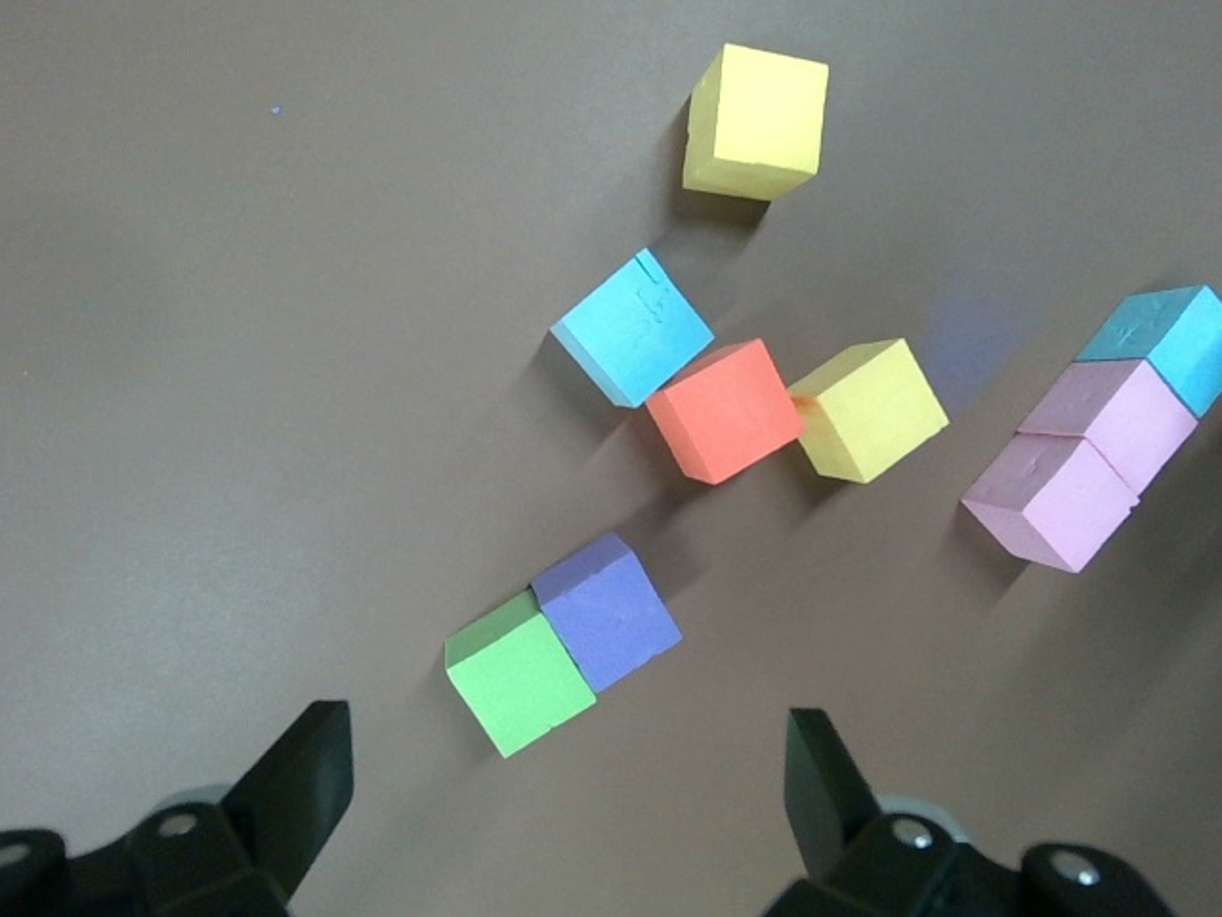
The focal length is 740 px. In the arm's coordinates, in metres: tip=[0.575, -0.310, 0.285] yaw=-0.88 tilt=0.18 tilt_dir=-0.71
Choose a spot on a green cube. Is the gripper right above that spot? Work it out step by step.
Green cube: pixel (510, 669)
Spot straight below the gripper: (515, 543)
Error right in the picture ≈ -0.007 m
Error up in the picture ≈ -0.059 m
Picture right, in the arm's axes = (cos(yaw), sin(yaw)) = (cos(-0.88), sin(-0.88)) = (0.637, -0.771)
Picture up, in the arm's axes = (-sin(yaw), cos(yaw)) = (0.771, 0.637)
Move = error right × picture right + error up × picture up = -0.007 × (0.637, -0.771) + (-0.059) × (0.771, 0.637) = (-0.050, -0.032) m
New position = tip + move = (0.575, -0.310) + (-0.050, -0.032) = (0.525, -0.342) m
Distance to move = √((-0.050)² + (-0.032)²) = 0.059 m
Lined up (within 0.02 m)? 0.059 ≥ 0.02, so no
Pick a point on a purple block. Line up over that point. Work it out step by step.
Purple block: pixel (608, 616)
Spot straight below the gripper: (515, 543)
Error right in the picture ≈ 0.046 m
Error up in the picture ≈ -0.033 m
Picture right, in the arm's axes = (cos(yaw), sin(yaw)) = (cos(-0.88), sin(-0.88)) = (0.637, -0.771)
Picture up, in the arm's axes = (-sin(yaw), cos(yaw)) = (0.771, 0.637)
Move = error right × picture right + error up × picture up = 0.046 × (0.637, -0.771) + (-0.033) × (0.771, 0.637) = (0.004, -0.056) m
New position = tip + move = (0.575, -0.310) + (0.004, -0.056) = (0.579, -0.366) m
Distance to move = √(0.004² + (-0.056)²) = 0.056 m
Lined up before moving (within 0.02 m)? 0.056 ≥ 0.02, so no
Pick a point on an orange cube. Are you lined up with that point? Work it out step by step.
Orange cube: pixel (722, 415)
Spot straight below the gripper: (515, 543)
Error right in the picture ≈ 0.111 m
Error up in the picture ≈ 0.075 m
Picture right, in the arm's axes = (cos(yaw), sin(yaw)) = (cos(-0.88), sin(-0.88)) = (0.637, -0.771)
Picture up, in the arm's axes = (-sin(yaw), cos(yaw)) = (0.771, 0.637)
Move = error right × picture right + error up × picture up = 0.111 × (0.637, -0.771) + 0.075 × (0.771, 0.637) = (0.129, -0.038) m
New position = tip + move = (0.575, -0.310) + (0.129, -0.038) = (0.704, -0.348) m
Distance to move = √(0.129² + (-0.038)²) = 0.134 m
Lined up (within 0.02 m)? 0.134 ≥ 0.02, so no
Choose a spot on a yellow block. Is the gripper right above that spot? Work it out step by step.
Yellow block: pixel (757, 104)
Spot straight below the gripper: (515, 543)
Error right in the picture ≈ 0.131 m
Error up in the picture ≈ 0.240 m
Picture right, in the arm's axes = (cos(yaw), sin(yaw)) = (cos(-0.88), sin(-0.88)) = (0.637, -0.771)
Picture up, in the arm's axes = (-sin(yaw), cos(yaw)) = (0.771, 0.637)
Move = error right × picture right + error up × picture up = 0.131 × (0.637, -0.771) + 0.240 × (0.771, 0.637) = (0.268, 0.052) m
New position = tip + move = (0.575, -0.310) + (0.268, 0.052) = (0.843, -0.258) m
Distance to move = √(0.268² + 0.052²) = 0.273 m
Lined up (within 0.02 m)? 0.273 ≥ 0.02, so no
